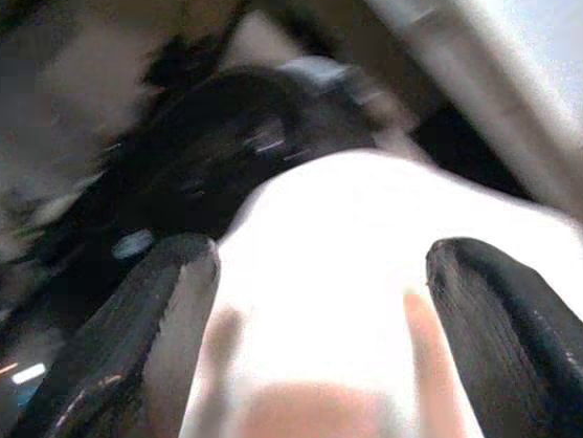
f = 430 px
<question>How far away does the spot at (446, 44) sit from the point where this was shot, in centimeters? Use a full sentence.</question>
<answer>Relative to the camera, the spot at (446, 44) sits at a depth of 34.9cm.</answer>
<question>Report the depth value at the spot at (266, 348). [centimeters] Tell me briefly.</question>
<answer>The depth of the spot at (266, 348) is 11.1cm.</answer>
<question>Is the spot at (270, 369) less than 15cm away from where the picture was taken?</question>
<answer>Yes</answer>
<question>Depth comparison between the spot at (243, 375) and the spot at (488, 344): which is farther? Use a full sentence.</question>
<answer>For the spot at (243, 375) versus the spot at (488, 344), the deeper object is the spot at (243, 375).</answer>
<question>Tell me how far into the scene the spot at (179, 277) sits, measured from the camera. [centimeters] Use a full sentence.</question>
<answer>In this image, the depth of the spot at (179, 277) is roughly 7.7cm.</answer>
